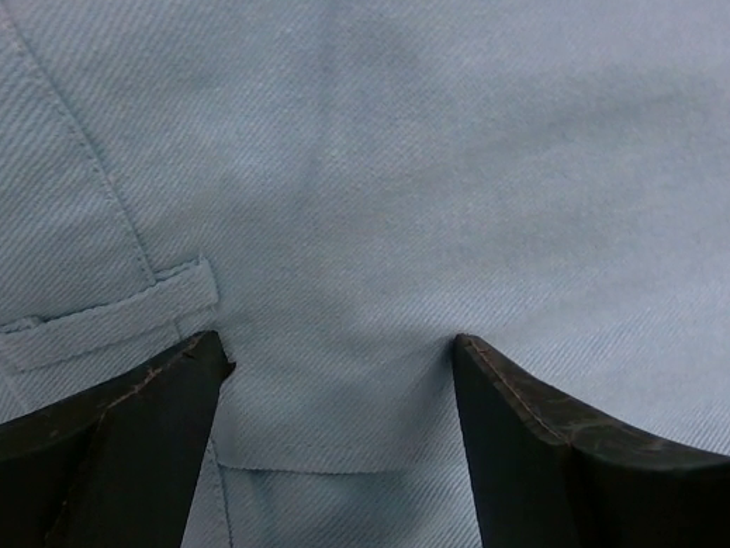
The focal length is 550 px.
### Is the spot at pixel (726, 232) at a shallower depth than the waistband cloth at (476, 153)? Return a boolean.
false

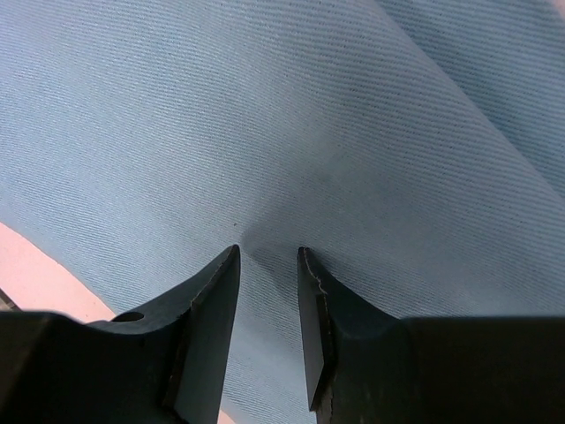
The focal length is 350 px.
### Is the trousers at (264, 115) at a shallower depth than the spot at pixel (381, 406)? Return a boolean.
false

